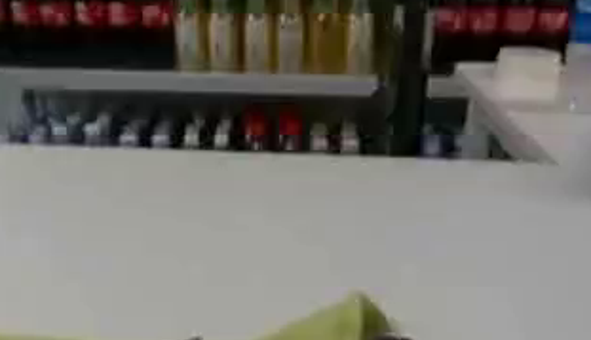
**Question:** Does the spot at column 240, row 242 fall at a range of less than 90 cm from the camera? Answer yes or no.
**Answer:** yes

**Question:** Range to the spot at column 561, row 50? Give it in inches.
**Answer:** Roughly 54.8 in.

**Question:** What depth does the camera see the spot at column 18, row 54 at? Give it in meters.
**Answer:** Roughly 1.410 m from the viewpoint.

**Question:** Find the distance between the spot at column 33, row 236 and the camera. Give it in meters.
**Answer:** About 0.470 m.

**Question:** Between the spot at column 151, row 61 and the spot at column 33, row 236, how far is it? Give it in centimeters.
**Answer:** I get 97.2 cm.

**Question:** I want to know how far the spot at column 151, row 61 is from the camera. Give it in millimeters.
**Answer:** It's 1392 mm away.

